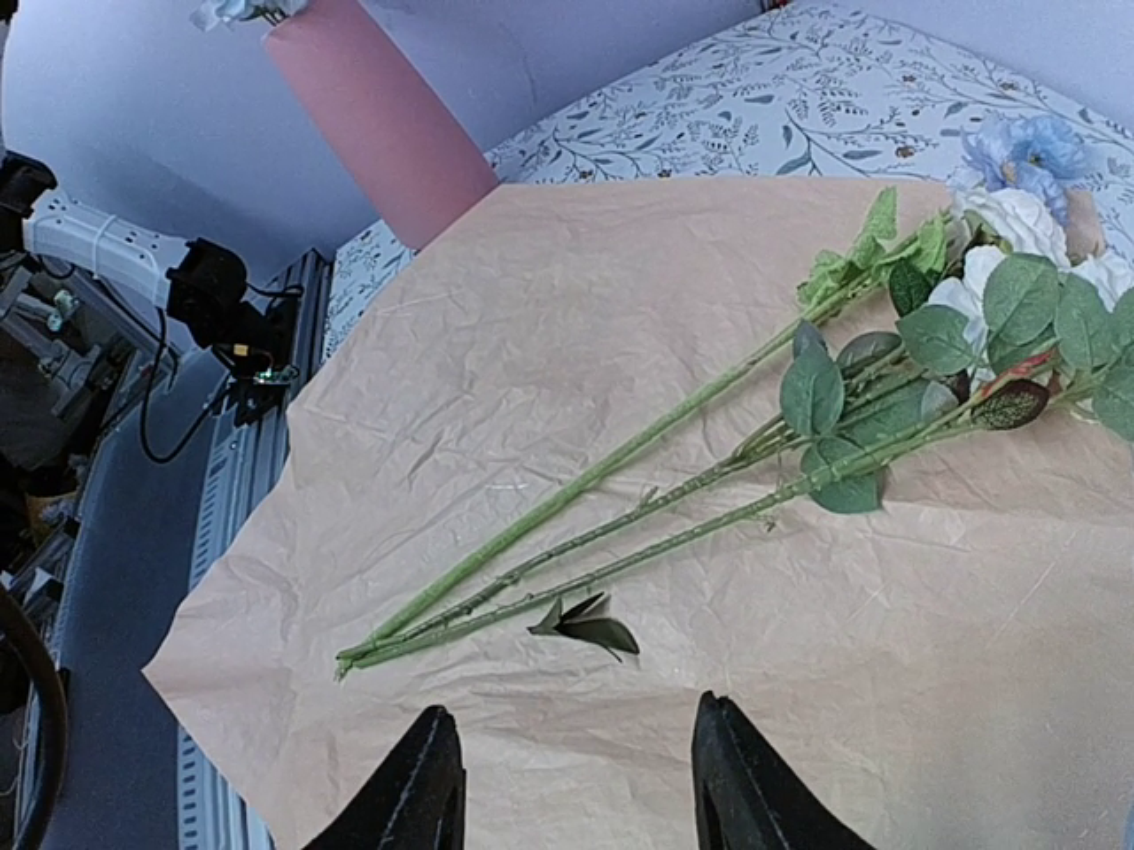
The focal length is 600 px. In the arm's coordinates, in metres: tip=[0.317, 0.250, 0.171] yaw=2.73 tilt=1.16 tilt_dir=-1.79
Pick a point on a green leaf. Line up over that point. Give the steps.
Green leaf: pixel (812, 394)
Where the gripper would land: (743, 778)
Error right in the picture ≈ 0.062 m
Error up in the picture ≈ 0.157 m
Picture right, in the arm's axes = (cos(yaw), sin(yaw)) = (cos(2.73), sin(2.73)) = (-0.916, 0.400)
Picture up, in the arm's axes = (-sin(yaw), cos(yaw)) = (-0.400, -0.916)
Move = error right × picture right + error up × picture up = 0.062 × (-0.916, 0.400) + 0.157 × (-0.400, -0.916) = (-0.120, -0.119) m
Target = tip + move = (0.317, 0.250) + (-0.120, -0.119) = (0.197, 0.131) m
Length of the move = √((-0.120)² + (-0.119)²) = 0.169 m
Lined up already (within 0.02 m)? 0.169 ≥ 0.02, so no
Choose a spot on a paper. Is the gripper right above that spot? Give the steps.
Paper: pixel (927, 650)
Where the gripper would land: (743, 778)
Error right in the picture ≈ 0.081 m
Error up in the picture ≈ 0.034 m
Picture right, in the arm's axes = (cos(yaw), sin(yaw)) = (cos(2.73), sin(2.73)) = (-0.916, 0.400)
Picture up, in the arm's axes = (-sin(yaw), cos(yaw)) = (-0.400, -0.916)
Move = error right × picture right + error up × picture up = 0.081 × (-0.916, 0.400) + 0.034 × (-0.400, -0.916) = (-0.088, 0.001) m
Target = tip + move = (0.317, 0.250) + (-0.088, 0.001) = (0.229, 0.251) m
Length of the move = √((-0.088)² + 0.001²) = 0.088 m
Lined up (within 0.02 m)? 0.088 ≥ 0.02, so no
